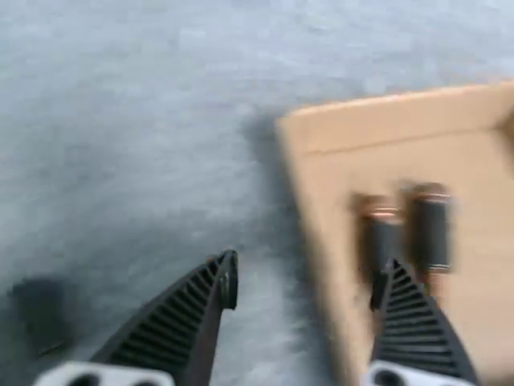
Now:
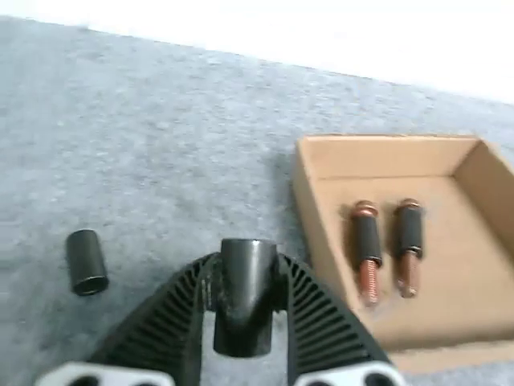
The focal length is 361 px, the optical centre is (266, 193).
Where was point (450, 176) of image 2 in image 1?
[496, 127]
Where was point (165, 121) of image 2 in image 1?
[115, 82]
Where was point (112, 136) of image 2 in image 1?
[49, 116]
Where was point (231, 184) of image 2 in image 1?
[207, 176]
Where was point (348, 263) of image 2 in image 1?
[355, 282]
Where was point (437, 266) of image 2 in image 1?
[467, 274]
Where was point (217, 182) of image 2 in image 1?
[188, 175]
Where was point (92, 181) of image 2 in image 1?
[32, 194]
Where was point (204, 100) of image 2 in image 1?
[164, 37]
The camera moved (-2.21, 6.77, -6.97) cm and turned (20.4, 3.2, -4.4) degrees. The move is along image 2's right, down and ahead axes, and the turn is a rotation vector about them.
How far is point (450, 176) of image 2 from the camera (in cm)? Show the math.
In image 1: (496, 127)
Lens distortion: small
Without the rotation = (496, 127) rotated by (-20.4, -3.2, 4.4) degrees = (469, 274)
Disparity in y = 274 - 176 = 98 px
Pixels from centre = 274 - 193 = 81 px
Depth = (focal length * move down - pixels from centre * move ahead) / disparity = (361 * 6.77 - 81 * (-6.97)) / 98 = (2443.97 - (-564.57)) / 98 = 3008.54 / 98 = 30.7 cm
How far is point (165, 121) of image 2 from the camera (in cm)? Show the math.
In image 1: (115, 82)
Lens distortion: small
Without the rotation = (115, 82) rotated by (-20.4, -3.2, 4.4) degrees = (103, 201)
Disparity in y = 201 - 121 = 80 px
Pixels from centre = 201 - 193 = 8 px
Depth = (focal length * move down - pixels from centre * move ahead) / disparity = (361 * 6.77 - 8 * (-6.97)) / 80 = (2443.97 - (-55.76)) / 80 = 2499.73 / 80 = 31.2 cm
